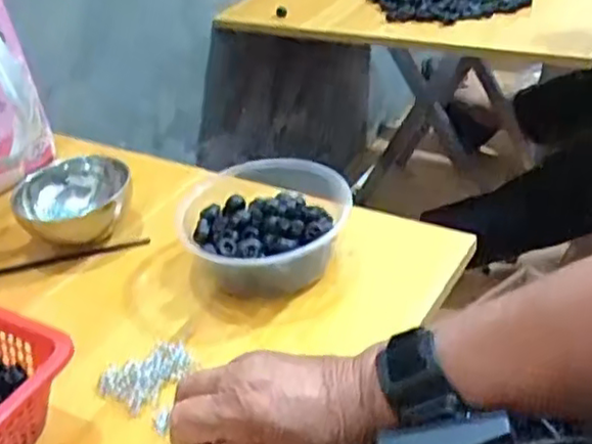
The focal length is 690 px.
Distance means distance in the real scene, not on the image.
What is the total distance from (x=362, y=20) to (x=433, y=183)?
0.786 m

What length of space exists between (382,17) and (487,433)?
79.4cm

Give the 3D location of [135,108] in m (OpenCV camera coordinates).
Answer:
(-0.291, -0.205, 1.240)

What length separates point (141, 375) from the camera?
0.494m

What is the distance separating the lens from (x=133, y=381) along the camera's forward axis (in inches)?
19.37

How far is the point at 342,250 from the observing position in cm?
59.9

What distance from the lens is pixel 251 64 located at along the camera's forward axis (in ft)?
5.081

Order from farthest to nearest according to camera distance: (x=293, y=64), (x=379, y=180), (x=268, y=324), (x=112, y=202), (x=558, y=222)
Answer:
1. (x=379, y=180)
2. (x=293, y=64)
3. (x=558, y=222)
4. (x=112, y=202)
5. (x=268, y=324)

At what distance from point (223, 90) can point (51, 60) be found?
504 mm

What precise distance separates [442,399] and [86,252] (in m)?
0.381

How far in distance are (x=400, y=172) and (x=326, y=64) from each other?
340mm

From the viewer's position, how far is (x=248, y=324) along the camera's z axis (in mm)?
538

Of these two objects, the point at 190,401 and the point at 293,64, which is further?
the point at 293,64

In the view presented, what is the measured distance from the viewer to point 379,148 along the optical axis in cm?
179.1

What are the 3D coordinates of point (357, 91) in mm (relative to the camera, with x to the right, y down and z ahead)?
(145, -308, 1638)

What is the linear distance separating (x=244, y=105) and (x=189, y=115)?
47.5 centimetres

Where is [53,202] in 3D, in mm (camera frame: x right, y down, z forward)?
(-235, -19, 660)

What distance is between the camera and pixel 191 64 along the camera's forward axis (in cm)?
124.8

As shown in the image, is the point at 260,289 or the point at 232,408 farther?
the point at 260,289

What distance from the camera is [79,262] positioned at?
623 mm

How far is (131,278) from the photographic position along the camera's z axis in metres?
0.601

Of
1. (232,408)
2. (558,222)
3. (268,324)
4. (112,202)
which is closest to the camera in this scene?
(232,408)

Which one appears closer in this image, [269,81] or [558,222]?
[558,222]
